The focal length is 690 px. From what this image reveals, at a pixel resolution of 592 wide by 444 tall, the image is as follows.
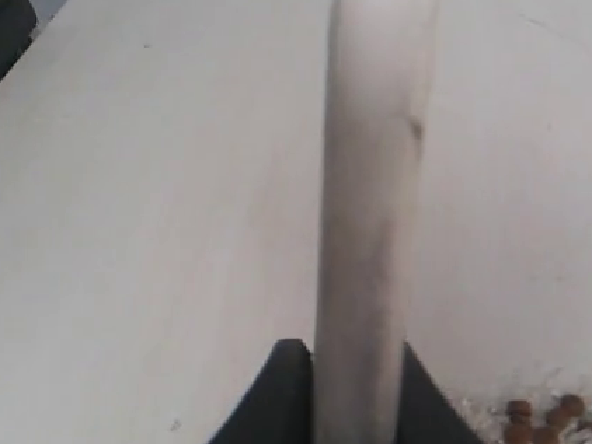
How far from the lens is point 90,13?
52.6 cm

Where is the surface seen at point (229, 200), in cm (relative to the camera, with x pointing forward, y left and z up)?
(34.2, 3.3, 1.0)

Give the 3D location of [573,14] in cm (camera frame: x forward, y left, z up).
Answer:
(41.8, -17.2, 12.9)

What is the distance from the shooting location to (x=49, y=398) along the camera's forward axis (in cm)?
27.5

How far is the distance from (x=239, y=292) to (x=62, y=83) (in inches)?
9.17

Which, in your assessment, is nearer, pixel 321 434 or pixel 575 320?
pixel 321 434

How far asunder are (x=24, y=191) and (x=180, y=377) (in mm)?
162

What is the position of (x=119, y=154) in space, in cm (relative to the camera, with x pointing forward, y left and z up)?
(38.6, 9.6, 3.7)

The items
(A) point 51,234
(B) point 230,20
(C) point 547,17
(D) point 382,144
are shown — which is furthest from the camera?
(B) point 230,20

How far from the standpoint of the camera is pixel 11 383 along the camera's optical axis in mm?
284

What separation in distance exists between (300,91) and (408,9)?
339mm

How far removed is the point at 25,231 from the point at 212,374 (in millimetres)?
139

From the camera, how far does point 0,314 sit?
12.29 inches

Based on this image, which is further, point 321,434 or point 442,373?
point 442,373

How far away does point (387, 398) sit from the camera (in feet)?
0.305

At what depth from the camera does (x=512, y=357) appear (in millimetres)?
251

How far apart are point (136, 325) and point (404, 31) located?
24.4 centimetres

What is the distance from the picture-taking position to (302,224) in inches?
12.66

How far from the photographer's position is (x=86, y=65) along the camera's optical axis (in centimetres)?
46.7

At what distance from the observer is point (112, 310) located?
30.2cm

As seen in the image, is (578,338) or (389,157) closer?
(389,157)

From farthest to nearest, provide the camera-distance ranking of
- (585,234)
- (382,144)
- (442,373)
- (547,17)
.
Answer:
(547,17) > (585,234) > (442,373) > (382,144)

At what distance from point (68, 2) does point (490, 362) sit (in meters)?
0.445
